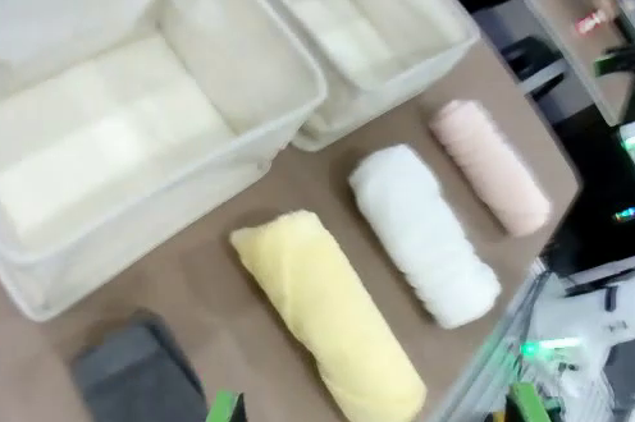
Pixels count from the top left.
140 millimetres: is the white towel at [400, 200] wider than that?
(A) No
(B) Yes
A
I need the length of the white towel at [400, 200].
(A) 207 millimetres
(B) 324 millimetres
A
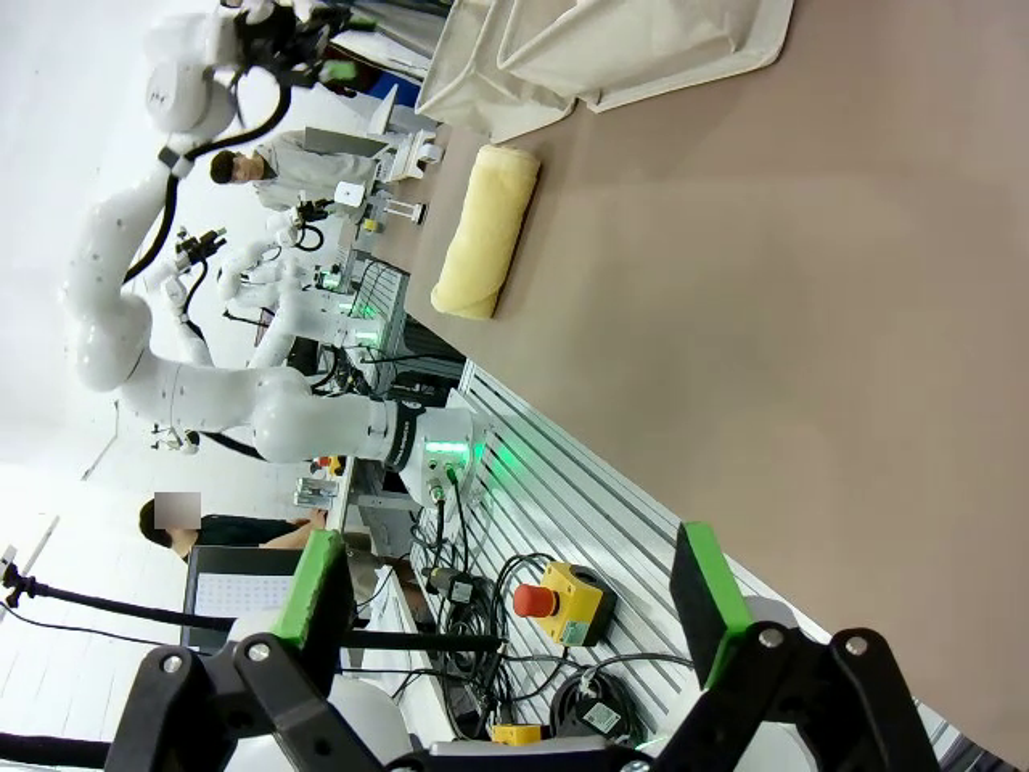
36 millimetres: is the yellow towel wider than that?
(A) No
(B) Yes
B
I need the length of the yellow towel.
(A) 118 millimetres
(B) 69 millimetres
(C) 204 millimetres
C
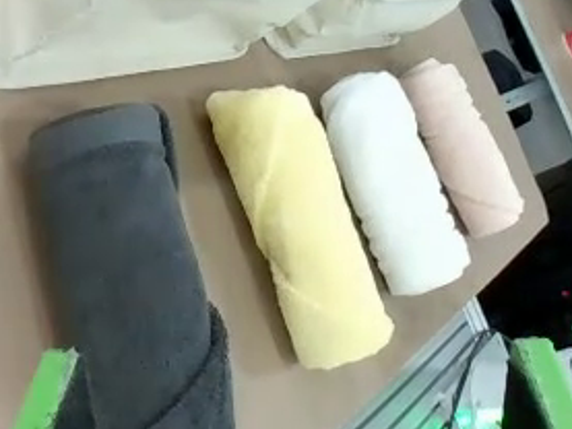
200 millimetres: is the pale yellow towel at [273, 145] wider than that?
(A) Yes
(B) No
B
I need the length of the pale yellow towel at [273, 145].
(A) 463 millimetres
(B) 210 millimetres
B
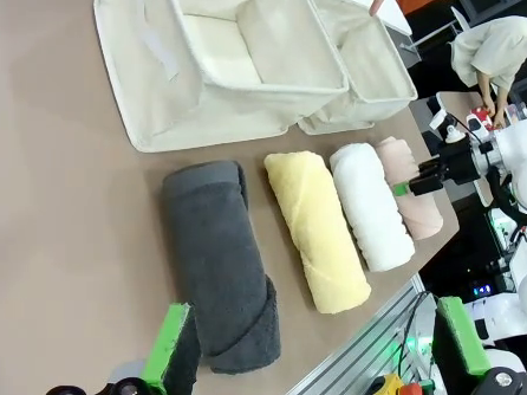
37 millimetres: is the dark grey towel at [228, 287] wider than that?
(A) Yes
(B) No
A
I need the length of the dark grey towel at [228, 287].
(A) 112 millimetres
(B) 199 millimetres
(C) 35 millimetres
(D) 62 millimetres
B
